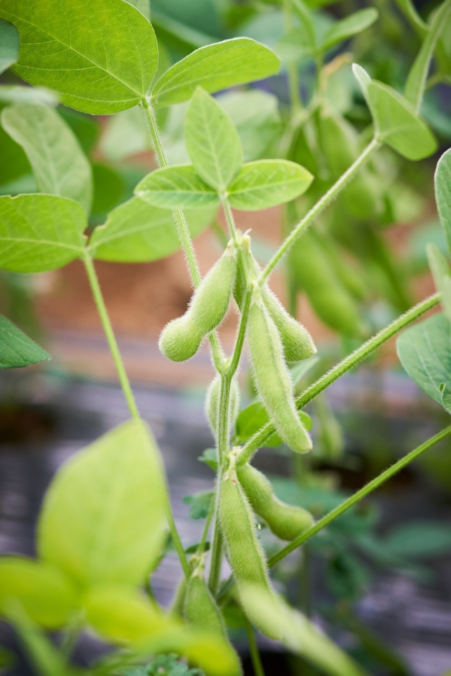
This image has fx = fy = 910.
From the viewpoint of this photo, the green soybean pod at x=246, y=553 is 0.262 m away.
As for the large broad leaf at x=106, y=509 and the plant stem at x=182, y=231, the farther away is the plant stem.
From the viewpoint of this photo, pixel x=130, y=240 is 0.330 m away.
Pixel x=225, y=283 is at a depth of 0.256 m.
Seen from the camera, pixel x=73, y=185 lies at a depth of 0.339 m.
